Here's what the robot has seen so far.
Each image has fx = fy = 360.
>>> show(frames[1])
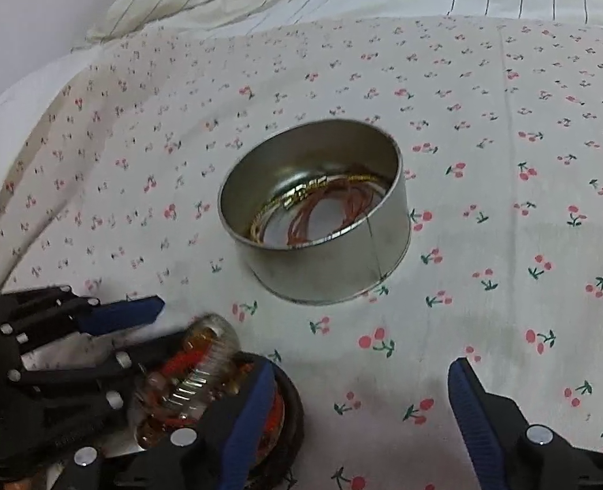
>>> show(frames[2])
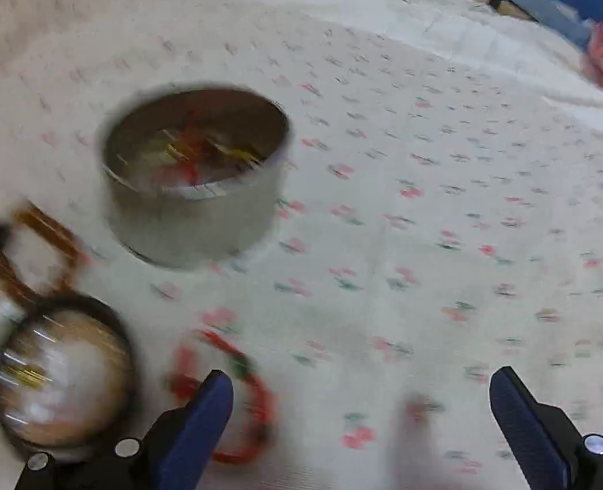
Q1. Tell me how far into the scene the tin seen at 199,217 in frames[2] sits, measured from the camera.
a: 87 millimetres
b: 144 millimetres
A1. b

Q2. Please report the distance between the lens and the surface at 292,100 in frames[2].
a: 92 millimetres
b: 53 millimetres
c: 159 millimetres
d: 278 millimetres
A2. d

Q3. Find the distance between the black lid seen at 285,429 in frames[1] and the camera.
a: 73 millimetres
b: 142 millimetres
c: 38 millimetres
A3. b

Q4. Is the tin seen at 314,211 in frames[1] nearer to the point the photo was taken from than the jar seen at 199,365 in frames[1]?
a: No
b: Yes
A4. a

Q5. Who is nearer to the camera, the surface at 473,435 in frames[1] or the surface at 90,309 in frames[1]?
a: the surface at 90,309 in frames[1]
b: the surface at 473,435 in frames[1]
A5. b

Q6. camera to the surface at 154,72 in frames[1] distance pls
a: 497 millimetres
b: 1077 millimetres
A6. a

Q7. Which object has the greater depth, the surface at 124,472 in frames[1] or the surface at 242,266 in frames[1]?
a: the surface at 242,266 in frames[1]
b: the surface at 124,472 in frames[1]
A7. a

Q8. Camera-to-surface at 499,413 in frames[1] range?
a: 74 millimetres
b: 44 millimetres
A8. a

